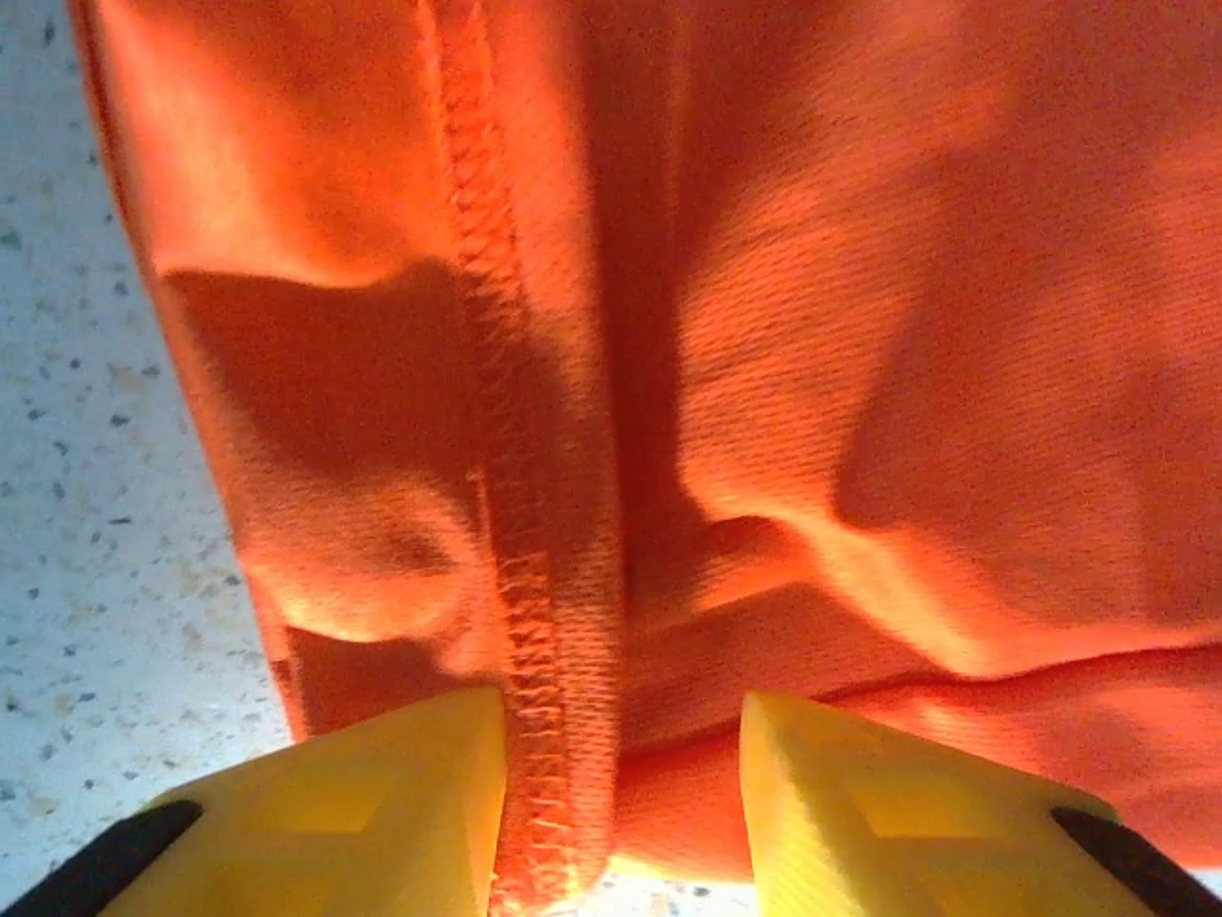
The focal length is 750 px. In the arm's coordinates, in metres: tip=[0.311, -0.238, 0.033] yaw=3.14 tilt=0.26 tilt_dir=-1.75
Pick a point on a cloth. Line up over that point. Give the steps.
Cloth: at (655, 358)
Where the gripper would land: (618, 700)
Gap right in the picture ≈ 0.006 m
Gap up in the picture ≈ 0.045 m
Picture right, in the arm's axes = (cos(yaw), sin(yaw)) = (cos(3.14), sin(3.14)) = (-1.000, 0.002)
Picture up, in the arm's axes = (-sin(yaw), cos(yaw)) = (-0.002, -1.000)
Move = gap right × picture right + gap up × picture up = 0.006 × (-1.000, 0.002) + 0.045 × (-0.002, -1.000) = (-0.006, -0.045) m
New position = tip + move = (0.311, -0.238) + (-0.006, -0.045) = (0.305, -0.283) m
Length of the move = √((-0.006)² + (-0.045)²) = 0.045 m
Lined up before moving (within 0.02 m)? 0.045 ≥ 0.02, so no
